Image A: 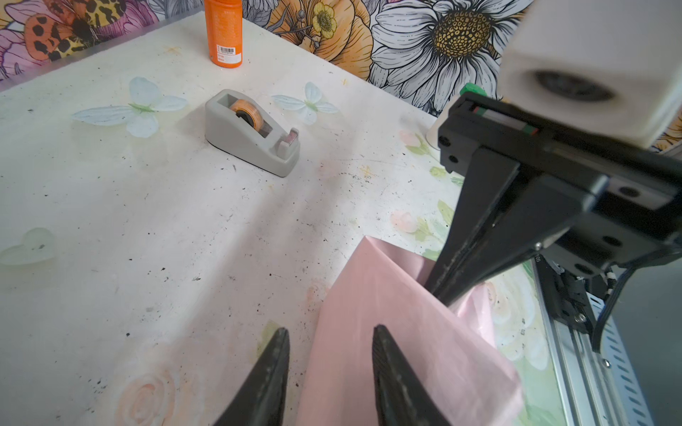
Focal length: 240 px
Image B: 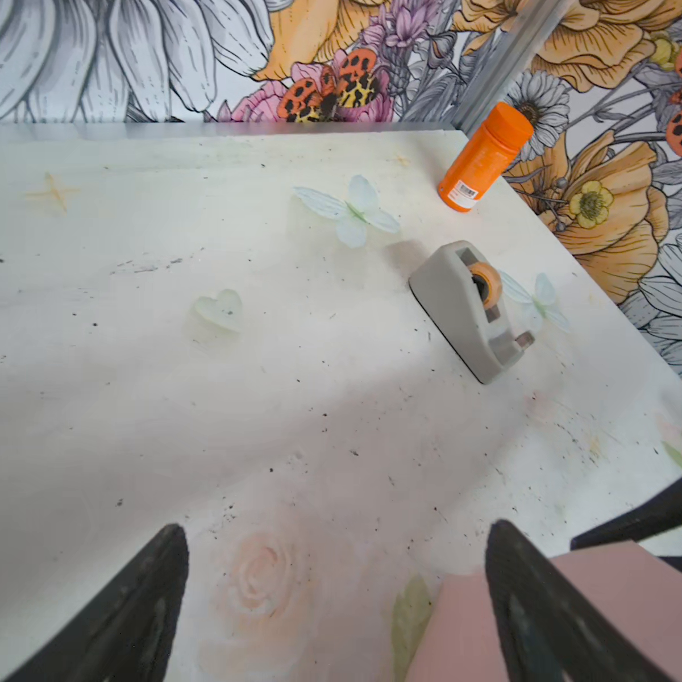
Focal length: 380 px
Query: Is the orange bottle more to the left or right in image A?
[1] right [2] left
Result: [2] left
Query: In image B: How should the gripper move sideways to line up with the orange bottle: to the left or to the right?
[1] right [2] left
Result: [1] right
